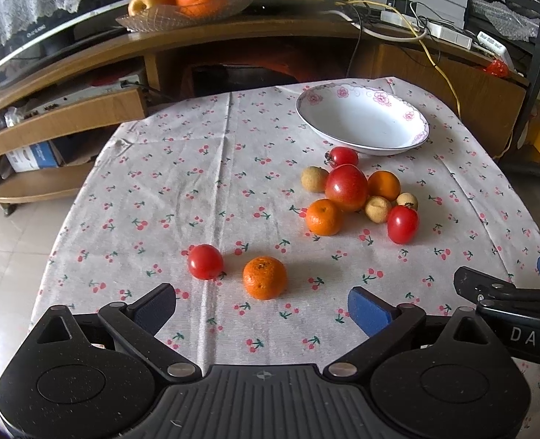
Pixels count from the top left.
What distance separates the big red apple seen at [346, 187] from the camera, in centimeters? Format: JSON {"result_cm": 23.5}
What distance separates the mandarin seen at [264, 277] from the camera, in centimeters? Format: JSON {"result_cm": 18.8}
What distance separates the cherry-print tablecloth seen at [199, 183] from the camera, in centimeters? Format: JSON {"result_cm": 29.0}
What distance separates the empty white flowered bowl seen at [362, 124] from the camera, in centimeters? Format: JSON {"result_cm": 35.8}
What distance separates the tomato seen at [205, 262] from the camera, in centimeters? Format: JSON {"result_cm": 20.3}
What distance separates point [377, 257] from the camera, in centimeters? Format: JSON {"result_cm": 22.4}
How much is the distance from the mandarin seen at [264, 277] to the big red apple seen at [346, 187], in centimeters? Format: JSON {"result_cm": 10.9}
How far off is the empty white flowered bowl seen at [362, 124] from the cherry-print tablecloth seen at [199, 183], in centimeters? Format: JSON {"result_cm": 24.0}
